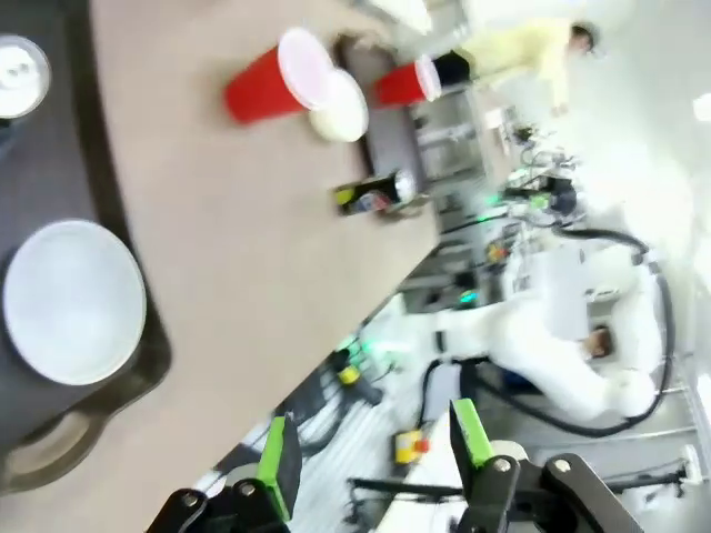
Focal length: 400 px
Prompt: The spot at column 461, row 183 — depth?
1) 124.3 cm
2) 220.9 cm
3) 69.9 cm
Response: 2

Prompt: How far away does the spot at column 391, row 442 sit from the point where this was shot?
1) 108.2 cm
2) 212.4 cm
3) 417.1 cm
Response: 1

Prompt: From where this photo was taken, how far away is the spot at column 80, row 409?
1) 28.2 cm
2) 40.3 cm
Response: 1

